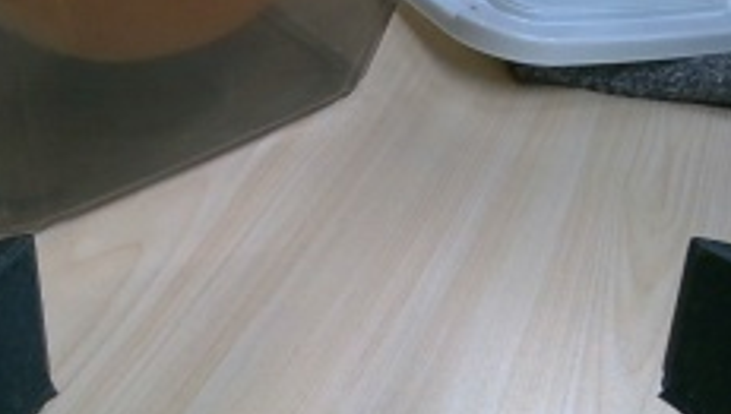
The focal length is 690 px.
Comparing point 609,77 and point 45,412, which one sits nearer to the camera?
point 45,412

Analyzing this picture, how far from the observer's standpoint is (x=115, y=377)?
0.19 metres

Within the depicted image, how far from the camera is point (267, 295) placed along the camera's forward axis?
0.754 ft

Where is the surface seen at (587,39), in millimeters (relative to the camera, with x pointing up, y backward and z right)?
(82, -350, 107)

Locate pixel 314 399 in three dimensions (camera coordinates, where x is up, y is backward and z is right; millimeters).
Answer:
(-59, -207, -16)

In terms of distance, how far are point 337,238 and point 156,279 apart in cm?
6.8

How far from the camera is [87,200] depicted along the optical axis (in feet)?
0.75

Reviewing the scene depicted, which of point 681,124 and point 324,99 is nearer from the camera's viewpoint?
point 324,99

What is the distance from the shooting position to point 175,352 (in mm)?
206

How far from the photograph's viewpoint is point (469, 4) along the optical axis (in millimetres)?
356

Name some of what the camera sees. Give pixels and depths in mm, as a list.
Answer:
- container [99,137]: 214 mm

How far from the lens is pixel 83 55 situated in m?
0.18

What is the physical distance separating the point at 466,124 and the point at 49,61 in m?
0.20

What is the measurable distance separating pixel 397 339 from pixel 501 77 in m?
0.18

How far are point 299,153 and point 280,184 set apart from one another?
2.1 cm

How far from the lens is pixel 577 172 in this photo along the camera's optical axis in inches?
12.64

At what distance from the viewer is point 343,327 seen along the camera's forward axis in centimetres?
22.9
